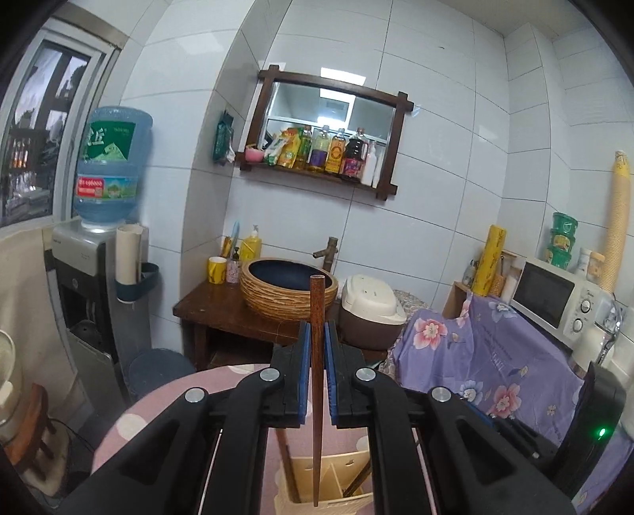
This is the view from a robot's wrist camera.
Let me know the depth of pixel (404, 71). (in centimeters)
93.5 centimeters, roughly.
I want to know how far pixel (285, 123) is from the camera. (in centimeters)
About 104.2 centimeters.
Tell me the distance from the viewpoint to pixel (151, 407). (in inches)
About 14.0 inches from the camera.
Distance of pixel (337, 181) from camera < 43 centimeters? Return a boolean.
false
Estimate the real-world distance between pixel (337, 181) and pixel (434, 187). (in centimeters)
Somewhere around 52.5 centimeters.
